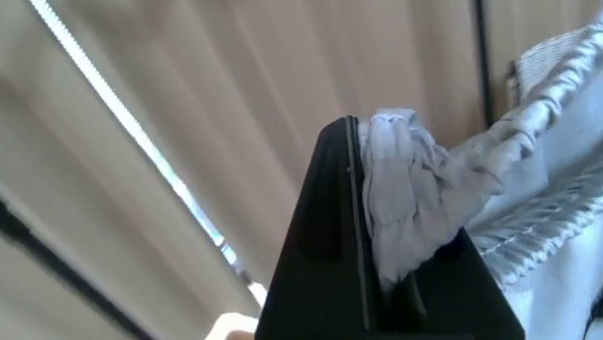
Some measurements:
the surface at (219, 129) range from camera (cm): 87.4
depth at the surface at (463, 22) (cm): 96.6
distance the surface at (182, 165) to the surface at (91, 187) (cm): 17.0
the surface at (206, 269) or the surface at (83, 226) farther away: surface at (206, 269)
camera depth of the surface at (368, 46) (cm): 90.2
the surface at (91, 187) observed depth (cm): 84.5
